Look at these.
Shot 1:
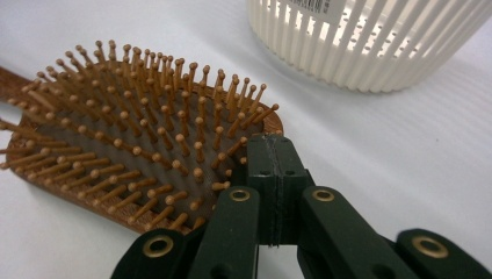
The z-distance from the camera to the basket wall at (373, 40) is 4.9 inches.
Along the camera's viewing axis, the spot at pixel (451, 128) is 5.8 inches out.
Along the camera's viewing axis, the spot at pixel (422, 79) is 6.3 inches out.
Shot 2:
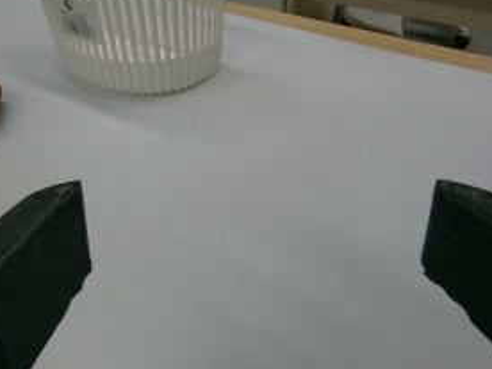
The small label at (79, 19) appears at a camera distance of 10.4 inches.
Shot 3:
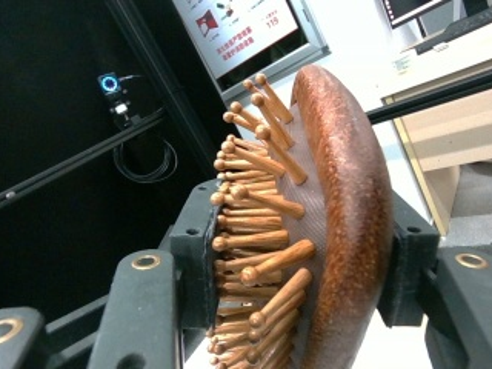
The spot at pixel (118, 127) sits 54.1 inches from the camera.
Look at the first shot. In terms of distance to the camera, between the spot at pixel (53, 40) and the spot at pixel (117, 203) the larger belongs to the spot at pixel (53, 40).
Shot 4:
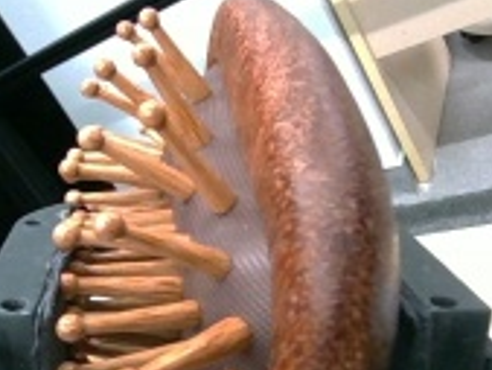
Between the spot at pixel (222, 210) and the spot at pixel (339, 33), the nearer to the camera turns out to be the spot at pixel (222, 210).
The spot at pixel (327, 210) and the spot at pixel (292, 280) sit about 0.3 inches from each other.
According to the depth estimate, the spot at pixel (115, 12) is 43.1 inches from the camera.
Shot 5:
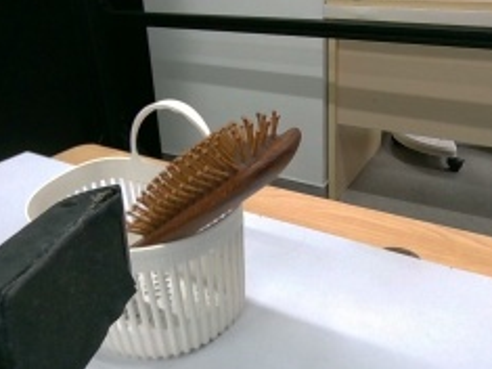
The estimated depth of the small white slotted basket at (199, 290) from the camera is 12.3 inches.
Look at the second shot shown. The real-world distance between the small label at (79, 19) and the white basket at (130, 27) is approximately 1.6 inches.
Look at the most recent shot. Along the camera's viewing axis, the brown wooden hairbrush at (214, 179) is 10.1 inches out.
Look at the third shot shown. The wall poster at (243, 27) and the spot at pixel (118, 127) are 25.5 inches apart.
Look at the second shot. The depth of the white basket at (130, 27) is 10.3 inches.
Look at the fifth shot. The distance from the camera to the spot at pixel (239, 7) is 59.3 inches.
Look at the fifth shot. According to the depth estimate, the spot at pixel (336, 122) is 60.8 inches from the camera.
